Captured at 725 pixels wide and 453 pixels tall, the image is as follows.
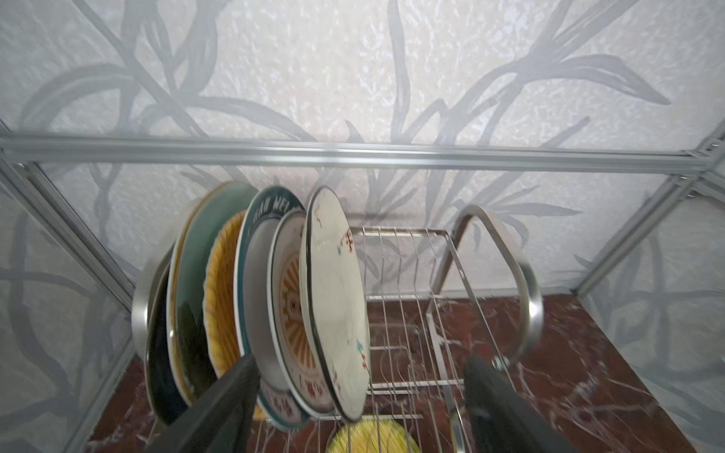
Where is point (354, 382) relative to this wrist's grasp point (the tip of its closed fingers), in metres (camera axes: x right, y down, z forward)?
(-0.005, 0.083, 0.138)

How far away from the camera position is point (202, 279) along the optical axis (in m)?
0.180

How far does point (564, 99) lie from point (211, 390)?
1.885 ft

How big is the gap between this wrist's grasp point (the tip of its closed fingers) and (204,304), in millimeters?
128

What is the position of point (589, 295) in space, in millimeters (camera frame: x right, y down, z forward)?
(654, 186, 725)

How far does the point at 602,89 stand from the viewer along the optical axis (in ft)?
1.375

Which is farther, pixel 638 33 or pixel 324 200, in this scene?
pixel 638 33

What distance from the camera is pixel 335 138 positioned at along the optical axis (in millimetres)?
431

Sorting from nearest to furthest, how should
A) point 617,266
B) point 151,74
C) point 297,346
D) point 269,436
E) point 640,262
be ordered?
point 297,346, point 151,74, point 269,436, point 640,262, point 617,266

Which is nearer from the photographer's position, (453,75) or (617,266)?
(453,75)

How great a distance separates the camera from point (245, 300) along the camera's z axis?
174 millimetres

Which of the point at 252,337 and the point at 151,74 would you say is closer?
the point at 252,337

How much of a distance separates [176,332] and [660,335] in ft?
3.015

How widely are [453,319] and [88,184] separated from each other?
2.590 feet

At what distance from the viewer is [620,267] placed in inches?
25.67

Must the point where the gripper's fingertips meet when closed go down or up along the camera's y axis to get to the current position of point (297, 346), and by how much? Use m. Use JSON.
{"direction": "down", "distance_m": 0.037}

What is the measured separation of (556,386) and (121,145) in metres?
0.911

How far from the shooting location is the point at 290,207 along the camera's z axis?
284 mm

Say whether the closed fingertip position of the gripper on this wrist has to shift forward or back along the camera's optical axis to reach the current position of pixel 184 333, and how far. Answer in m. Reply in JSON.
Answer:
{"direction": "forward", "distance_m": 0.063}

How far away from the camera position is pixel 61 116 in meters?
0.370

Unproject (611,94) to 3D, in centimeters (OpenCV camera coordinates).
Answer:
(42.1, -20.6, 42.5)

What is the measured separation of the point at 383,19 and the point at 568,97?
332mm

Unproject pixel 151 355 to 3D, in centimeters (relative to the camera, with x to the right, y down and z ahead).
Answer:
(-12.6, 7.3, 15.3)

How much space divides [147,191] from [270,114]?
272mm

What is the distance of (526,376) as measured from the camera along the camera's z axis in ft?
1.827

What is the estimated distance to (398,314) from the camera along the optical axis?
0.649 metres

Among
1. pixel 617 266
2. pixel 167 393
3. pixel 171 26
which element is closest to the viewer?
pixel 167 393
